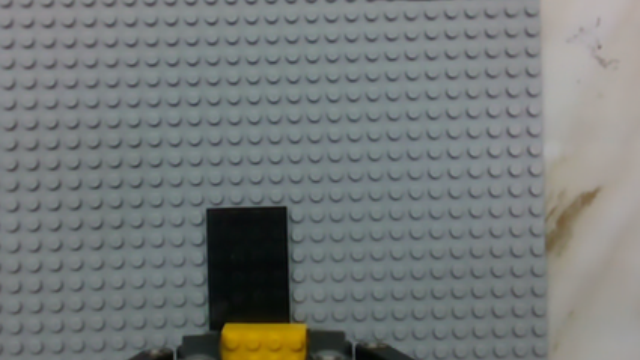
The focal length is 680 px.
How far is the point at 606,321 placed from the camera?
0.29 metres

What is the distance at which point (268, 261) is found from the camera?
267mm

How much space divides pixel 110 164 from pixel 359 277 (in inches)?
4.24

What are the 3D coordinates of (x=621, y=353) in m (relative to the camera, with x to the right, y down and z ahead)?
(0.121, 0.070, 0.287)

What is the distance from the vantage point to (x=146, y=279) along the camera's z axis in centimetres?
26.6

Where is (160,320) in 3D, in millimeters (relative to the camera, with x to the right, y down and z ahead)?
(-63, 55, 266)

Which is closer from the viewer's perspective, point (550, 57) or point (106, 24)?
point (106, 24)

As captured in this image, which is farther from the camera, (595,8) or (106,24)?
(595,8)

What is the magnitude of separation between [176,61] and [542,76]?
14.7cm

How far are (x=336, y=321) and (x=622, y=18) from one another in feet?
0.55

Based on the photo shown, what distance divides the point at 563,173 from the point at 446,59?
2.61 inches

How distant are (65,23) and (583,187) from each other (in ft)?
0.71

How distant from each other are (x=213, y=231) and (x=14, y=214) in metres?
0.08

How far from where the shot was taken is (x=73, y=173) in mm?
262

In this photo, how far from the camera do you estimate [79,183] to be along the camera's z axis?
0.858 ft

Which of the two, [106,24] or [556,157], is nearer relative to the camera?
[106,24]

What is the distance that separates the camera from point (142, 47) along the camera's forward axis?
0.861 feet

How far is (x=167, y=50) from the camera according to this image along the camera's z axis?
0.26m

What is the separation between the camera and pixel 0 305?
0.26m

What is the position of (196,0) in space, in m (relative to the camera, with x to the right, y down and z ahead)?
(-0.049, -0.071, 0.264)

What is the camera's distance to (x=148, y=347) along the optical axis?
0.27m
